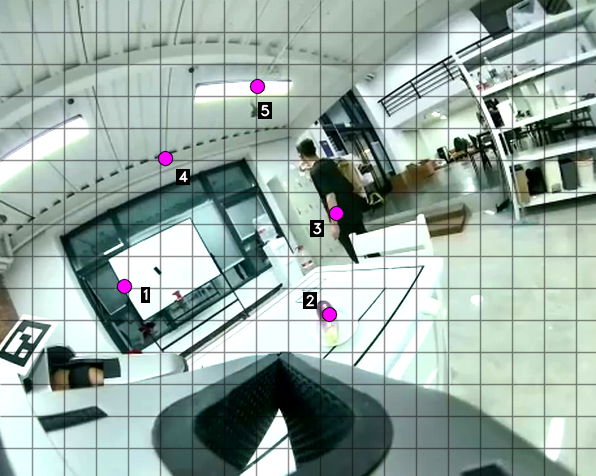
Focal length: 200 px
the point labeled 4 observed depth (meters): 2.63
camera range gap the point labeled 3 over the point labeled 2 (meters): 1.31
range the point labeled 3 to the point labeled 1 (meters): 2.50
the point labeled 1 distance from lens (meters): 1.78
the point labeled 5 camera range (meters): 1.83
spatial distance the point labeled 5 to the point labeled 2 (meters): 2.33
